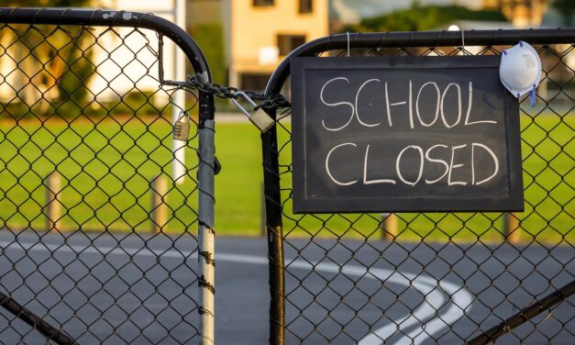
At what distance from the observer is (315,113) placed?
7.57 metres

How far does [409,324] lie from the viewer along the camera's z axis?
527 inches

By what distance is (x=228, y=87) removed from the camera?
25.2 ft

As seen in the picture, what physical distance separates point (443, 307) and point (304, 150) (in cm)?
740

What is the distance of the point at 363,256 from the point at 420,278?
2902mm

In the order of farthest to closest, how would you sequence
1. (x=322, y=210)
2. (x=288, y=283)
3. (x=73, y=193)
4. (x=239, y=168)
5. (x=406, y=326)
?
1. (x=239, y=168)
2. (x=73, y=193)
3. (x=288, y=283)
4. (x=406, y=326)
5. (x=322, y=210)

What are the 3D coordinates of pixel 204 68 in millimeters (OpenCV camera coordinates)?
(-322, -406, 7793)

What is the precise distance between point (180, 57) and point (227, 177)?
4120 mm

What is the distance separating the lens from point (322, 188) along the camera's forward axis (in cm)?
756

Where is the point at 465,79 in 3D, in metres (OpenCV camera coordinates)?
(0.68, -0.36, 7.66)

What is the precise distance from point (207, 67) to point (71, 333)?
17.5ft

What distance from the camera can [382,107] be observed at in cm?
761

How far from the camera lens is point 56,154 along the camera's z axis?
53406 mm

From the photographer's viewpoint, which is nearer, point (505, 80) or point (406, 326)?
point (505, 80)

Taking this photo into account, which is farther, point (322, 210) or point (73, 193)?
point (73, 193)

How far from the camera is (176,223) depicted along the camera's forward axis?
1093 inches

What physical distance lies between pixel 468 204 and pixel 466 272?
34.7ft

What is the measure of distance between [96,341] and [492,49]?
484 centimetres

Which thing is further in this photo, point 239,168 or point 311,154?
point 239,168

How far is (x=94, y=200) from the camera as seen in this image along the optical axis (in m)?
32.4

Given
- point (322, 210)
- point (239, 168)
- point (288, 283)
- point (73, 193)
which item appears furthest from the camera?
point (239, 168)

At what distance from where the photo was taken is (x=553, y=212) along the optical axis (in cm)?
2956

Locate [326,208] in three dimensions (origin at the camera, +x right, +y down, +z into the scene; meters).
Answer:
(0.15, 0.14, 7.54)
